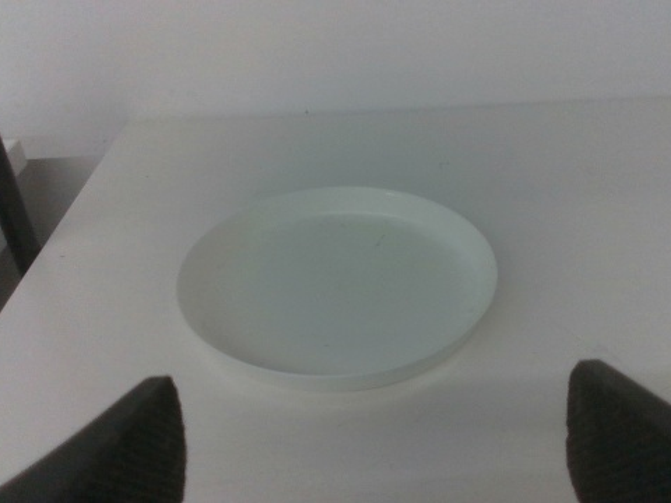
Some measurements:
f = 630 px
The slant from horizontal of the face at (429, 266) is 2 degrees.
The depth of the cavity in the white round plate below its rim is 16 mm.
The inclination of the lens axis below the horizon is 33 degrees.
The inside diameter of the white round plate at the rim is 178 mm.
